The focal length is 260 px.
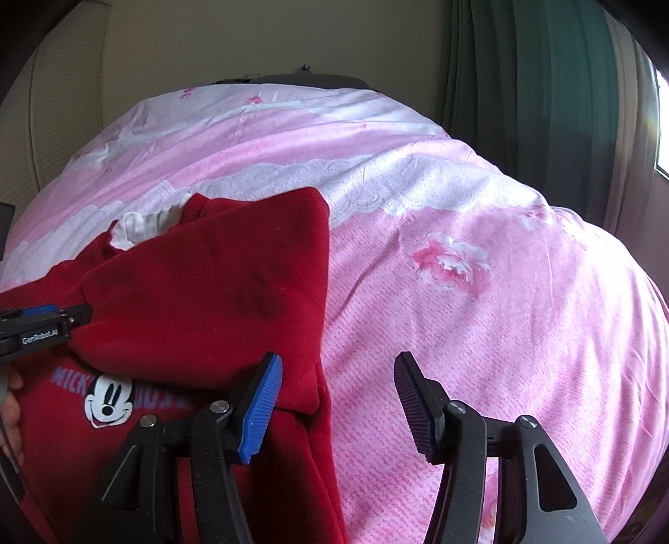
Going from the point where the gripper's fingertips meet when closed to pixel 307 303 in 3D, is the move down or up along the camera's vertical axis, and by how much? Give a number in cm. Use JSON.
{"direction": "up", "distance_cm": 2.7}

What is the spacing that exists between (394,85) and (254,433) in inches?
94.86

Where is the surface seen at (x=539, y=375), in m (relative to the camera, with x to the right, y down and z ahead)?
(0.142, 0.063, 0.132)

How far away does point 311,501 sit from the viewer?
0.082 meters

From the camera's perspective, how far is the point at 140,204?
0.252m

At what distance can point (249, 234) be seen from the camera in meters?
0.178

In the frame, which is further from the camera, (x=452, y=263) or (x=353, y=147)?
(x=353, y=147)

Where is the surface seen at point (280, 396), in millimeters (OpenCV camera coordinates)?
(-29, 55, 118)

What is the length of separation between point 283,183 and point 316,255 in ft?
0.474

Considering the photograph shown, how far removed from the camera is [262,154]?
1.069 feet

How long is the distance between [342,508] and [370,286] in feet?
0.498

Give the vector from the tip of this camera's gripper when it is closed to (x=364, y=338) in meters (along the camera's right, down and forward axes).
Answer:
(0.017, -0.002, 0.040)

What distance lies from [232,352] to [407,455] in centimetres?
11.0

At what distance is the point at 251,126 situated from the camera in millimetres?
398

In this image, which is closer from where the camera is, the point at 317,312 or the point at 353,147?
the point at 317,312

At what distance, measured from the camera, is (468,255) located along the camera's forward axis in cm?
20.8

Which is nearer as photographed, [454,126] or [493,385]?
[493,385]

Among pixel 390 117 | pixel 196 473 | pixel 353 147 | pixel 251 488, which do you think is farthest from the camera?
pixel 390 117

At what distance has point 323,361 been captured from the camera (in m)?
0.160

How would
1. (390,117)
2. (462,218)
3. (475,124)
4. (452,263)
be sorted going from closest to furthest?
(452,263), (462,218), (390,117), (475,124)

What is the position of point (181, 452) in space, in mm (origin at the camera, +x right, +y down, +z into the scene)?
(-51, 54, 59)

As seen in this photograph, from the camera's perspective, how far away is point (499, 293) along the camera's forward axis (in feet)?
0.590

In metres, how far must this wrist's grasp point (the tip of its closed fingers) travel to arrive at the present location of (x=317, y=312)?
0.036

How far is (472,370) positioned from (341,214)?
7.03 inches

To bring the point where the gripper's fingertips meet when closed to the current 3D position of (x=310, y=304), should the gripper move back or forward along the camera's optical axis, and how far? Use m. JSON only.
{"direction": "forward", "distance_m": 0.026}

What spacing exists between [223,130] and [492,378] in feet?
1.777

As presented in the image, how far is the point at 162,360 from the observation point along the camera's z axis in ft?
0.366
